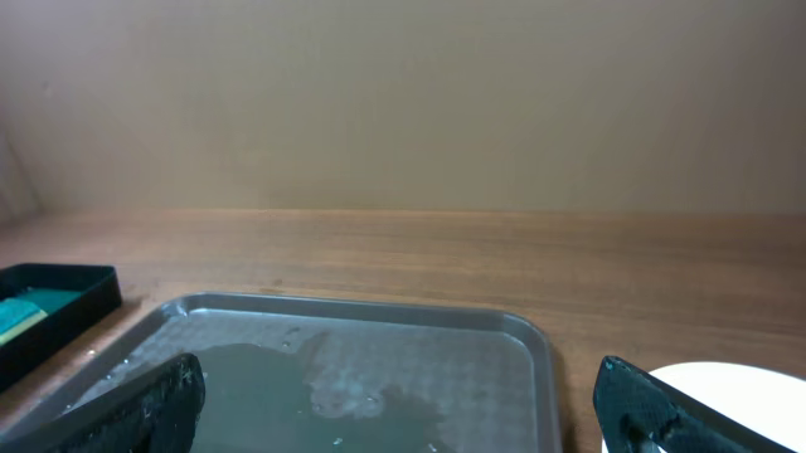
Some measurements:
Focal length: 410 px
Must the jaws be moved left so they line up with the tray at (359, 376)? Answer yes or no.
Yes
How far does the hand have to reach forward to get level with the tray at (359, 376)? Roughly is fine.
184 millimeters
